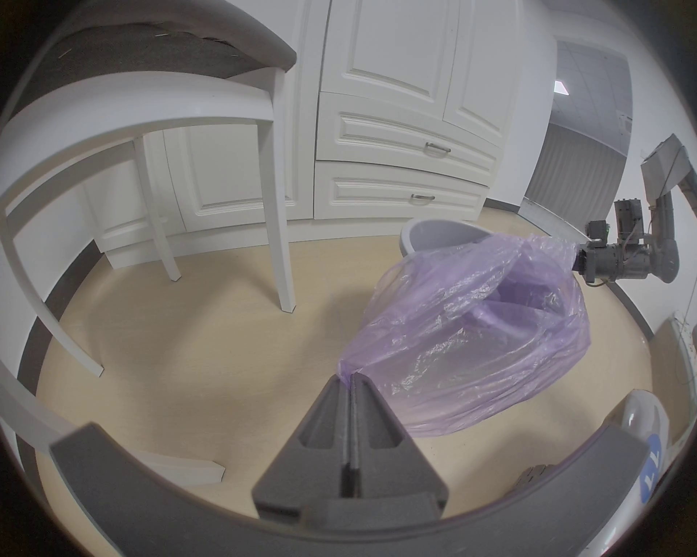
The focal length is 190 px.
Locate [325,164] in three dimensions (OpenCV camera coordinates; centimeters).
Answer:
(-6.3, -32.2, 47.3)

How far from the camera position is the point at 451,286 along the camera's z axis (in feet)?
0.35

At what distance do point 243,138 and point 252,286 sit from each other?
14.85 inches

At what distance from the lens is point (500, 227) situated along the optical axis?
1.11 metres

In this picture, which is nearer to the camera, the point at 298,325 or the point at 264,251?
the point at 298,325

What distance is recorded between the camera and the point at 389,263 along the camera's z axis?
577 millimetres

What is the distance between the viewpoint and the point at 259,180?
0.45 meters

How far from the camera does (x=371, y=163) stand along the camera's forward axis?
19.92 inches

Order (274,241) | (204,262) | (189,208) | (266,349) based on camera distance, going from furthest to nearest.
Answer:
1. (204,262)
2. (189,208)
3. (266,349)
4. (274,241)

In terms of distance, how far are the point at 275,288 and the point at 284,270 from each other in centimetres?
14.5

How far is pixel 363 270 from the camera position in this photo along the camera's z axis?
53.6cm

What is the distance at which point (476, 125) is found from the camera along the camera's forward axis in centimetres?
48.1

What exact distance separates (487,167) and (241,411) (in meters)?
1.08

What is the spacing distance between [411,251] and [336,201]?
461mm

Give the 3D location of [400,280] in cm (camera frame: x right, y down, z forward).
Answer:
(3.8, 0.1, 13.4)

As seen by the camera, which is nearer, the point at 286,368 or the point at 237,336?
the point at 286,368

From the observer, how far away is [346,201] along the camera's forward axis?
1.877 feet

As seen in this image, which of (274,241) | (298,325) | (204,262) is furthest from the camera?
(204,262)

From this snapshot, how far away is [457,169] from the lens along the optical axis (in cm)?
58.5

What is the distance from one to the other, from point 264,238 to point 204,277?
223mm

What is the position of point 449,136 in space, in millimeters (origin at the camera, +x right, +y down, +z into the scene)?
(341, -484, 491)

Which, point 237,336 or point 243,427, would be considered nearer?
point 243,427

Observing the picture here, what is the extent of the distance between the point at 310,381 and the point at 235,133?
1.884 feet
